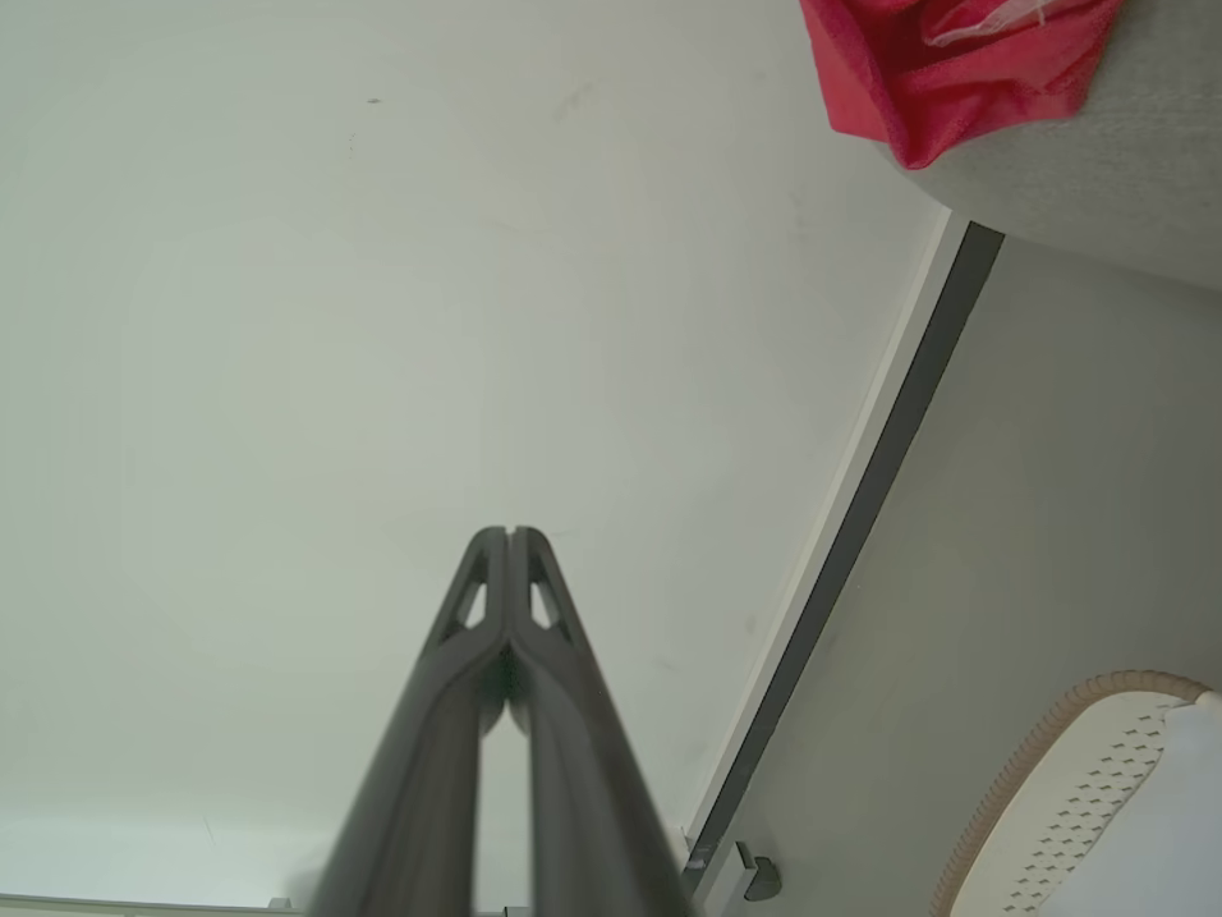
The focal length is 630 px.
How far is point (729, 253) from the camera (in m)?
0.581
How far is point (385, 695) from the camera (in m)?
0.853
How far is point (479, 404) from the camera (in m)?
0.645
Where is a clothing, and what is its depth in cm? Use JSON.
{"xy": [947, 60], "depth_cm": 20.2}
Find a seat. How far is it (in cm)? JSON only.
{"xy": [1184, 150], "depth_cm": 16.7}
